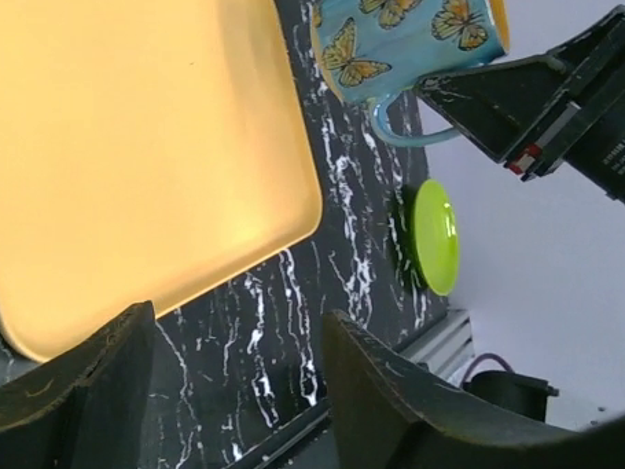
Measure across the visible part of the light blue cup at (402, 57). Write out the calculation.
Real size ≈ 12.8 cm
Edges: (334, 92), (504, 7)
Size in the image = √((504 - 334)² + (92 - 7)²) = 190 px
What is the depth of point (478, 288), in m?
0.799
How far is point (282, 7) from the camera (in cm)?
48.7
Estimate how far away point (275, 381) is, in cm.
42.4
